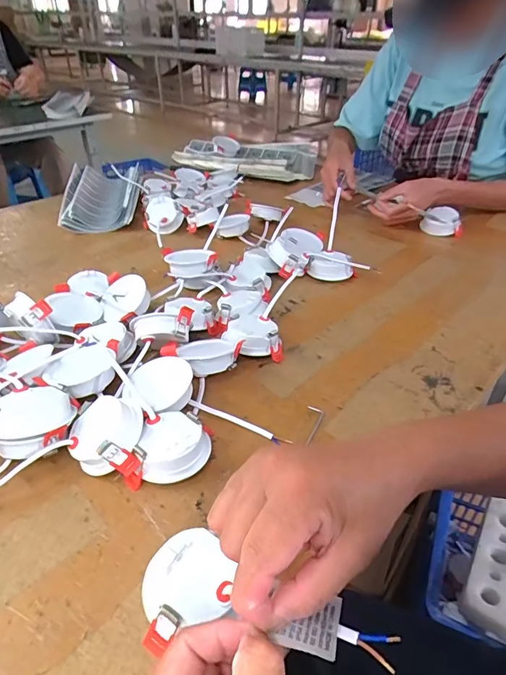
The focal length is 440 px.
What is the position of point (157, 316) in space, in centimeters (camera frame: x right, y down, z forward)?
(-10.7, -2.3, 48.9)

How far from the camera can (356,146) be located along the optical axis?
42.87 inches

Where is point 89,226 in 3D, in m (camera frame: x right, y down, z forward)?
(-0.308, -0.209, 0.823)

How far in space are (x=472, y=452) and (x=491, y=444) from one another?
19 mm

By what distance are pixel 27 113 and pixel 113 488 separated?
1.90m

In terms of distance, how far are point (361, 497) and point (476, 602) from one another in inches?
21.91

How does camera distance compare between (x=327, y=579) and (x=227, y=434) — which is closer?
(x=327, y=579)

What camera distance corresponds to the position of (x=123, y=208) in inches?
32.15

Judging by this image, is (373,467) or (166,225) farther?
(166,225)

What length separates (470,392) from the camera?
0.48m

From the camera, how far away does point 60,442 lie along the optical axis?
38.2 cm

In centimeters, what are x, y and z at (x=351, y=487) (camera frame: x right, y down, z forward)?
(4.9, 7.4, 21.7)

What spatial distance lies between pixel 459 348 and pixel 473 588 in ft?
1.19

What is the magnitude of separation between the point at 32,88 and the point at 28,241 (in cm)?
133.6

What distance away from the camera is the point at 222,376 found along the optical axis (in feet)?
1.60

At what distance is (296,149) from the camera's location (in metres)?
1.13

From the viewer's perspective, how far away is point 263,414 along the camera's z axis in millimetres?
453

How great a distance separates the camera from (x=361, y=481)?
0.22 metres

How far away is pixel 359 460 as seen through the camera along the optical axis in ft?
0.74

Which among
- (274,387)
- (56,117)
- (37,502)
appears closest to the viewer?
(37,502)

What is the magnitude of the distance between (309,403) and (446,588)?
0.78 meters

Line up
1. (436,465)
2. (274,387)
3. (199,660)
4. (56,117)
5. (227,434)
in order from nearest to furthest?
(199,660), (436,465), (227,434), (274,387), (56,117)

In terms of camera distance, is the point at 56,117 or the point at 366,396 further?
the point at 56,117
